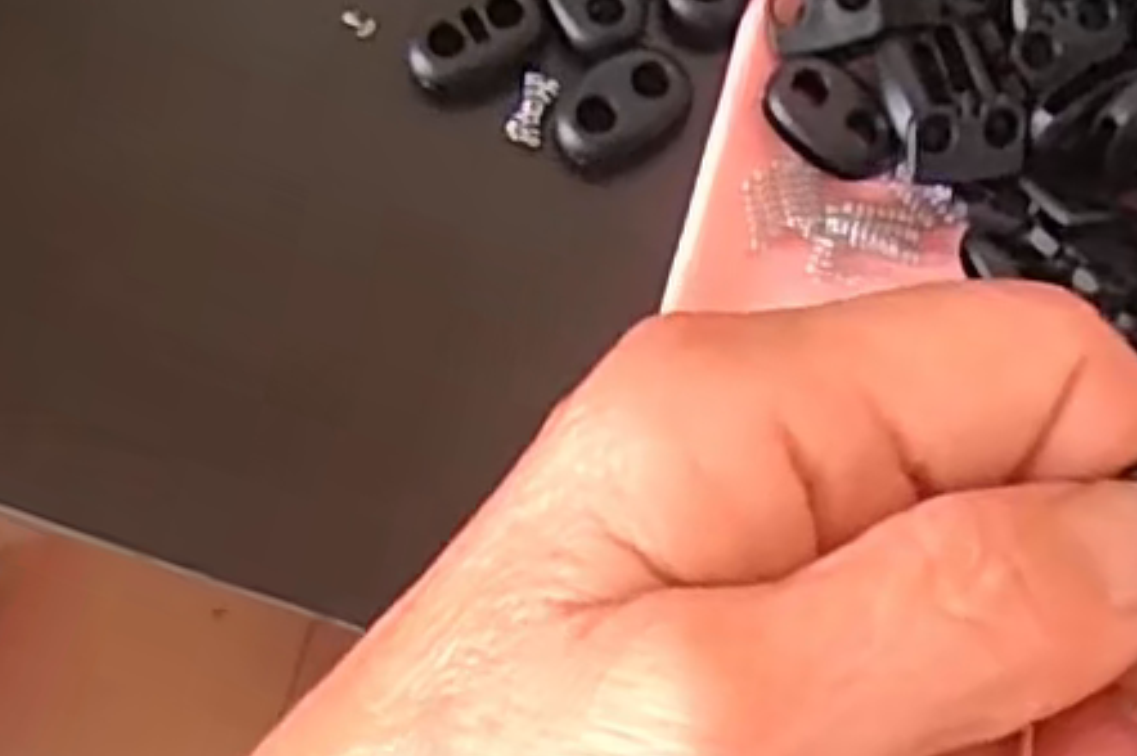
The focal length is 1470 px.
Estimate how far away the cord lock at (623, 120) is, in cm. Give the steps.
Opposite edges: (558, 152), (685, 68)
True span ≈ 2.3 cm
Apparent span = √((685 − 558)² + (152 − 68)²) = 152 px
Depth = focal length × true span / apparent span = 1470 × 2.3 / 152 = 22.2 cm
